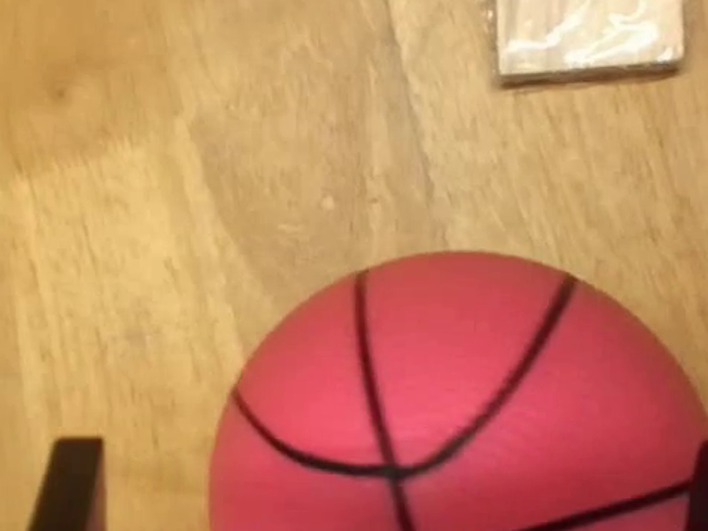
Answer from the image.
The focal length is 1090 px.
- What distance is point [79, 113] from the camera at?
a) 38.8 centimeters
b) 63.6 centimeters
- a)
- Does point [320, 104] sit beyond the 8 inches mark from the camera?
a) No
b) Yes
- b)
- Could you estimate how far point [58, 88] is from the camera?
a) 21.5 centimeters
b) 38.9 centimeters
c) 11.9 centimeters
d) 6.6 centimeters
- b)
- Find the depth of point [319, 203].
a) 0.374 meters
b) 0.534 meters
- a)
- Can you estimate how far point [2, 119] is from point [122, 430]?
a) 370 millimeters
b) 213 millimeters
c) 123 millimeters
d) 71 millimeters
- c)
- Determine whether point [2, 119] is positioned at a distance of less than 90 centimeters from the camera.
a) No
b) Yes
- b)
